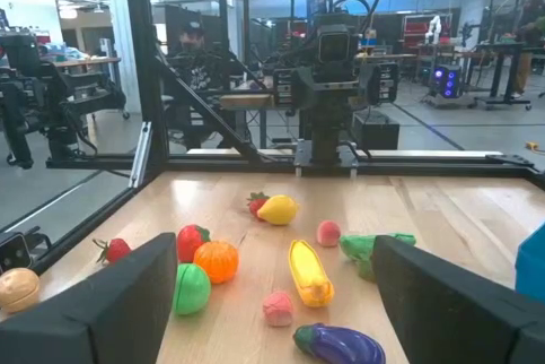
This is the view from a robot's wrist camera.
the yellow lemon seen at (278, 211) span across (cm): 4.6
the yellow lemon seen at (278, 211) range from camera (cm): 52.9
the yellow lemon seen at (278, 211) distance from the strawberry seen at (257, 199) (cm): 4.8
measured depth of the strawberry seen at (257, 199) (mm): 564
